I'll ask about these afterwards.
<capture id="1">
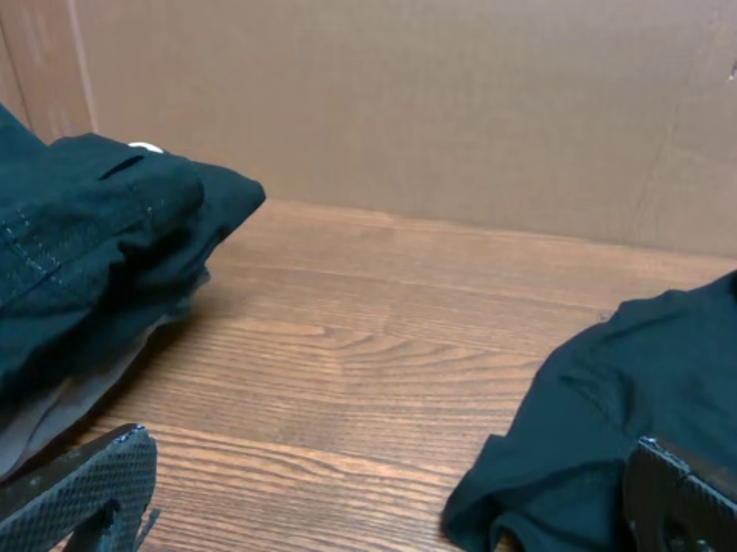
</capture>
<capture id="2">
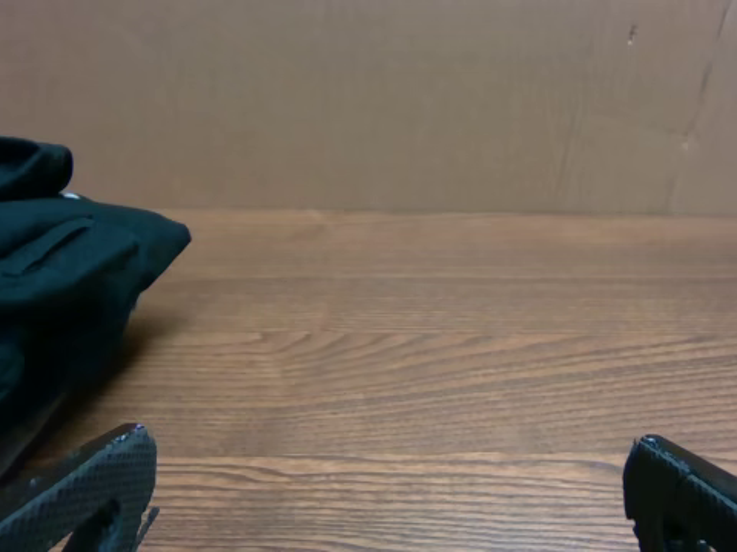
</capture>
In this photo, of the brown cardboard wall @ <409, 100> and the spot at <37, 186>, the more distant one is the brown cardboard wall @ <409, 100>.
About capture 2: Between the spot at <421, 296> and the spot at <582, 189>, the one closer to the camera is the spot at <421, 296>.
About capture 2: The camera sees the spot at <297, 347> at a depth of 15 inches.
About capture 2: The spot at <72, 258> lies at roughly 10 inches from the camera.
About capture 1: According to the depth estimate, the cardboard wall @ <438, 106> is 22 inches from the camera.
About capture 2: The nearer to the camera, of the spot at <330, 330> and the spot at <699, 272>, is the spot at <330, 330>.
